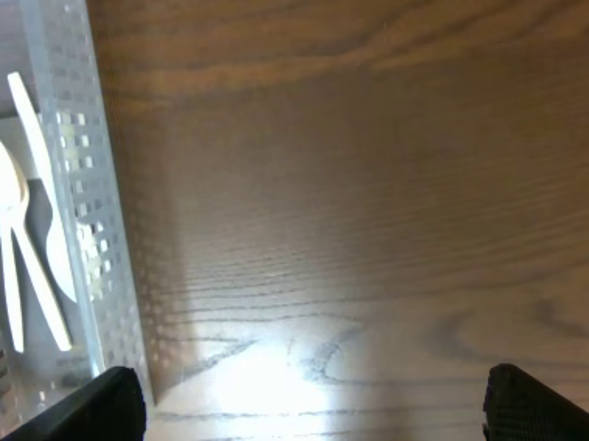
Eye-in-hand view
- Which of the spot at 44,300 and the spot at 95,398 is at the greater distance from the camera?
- the spot at 44,300
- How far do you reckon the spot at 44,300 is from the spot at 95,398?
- 332mm
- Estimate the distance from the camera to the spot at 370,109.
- 346mm
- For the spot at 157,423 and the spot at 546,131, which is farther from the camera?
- the spot at 157,423
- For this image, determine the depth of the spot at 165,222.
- 370mm
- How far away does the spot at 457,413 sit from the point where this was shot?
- 380mm
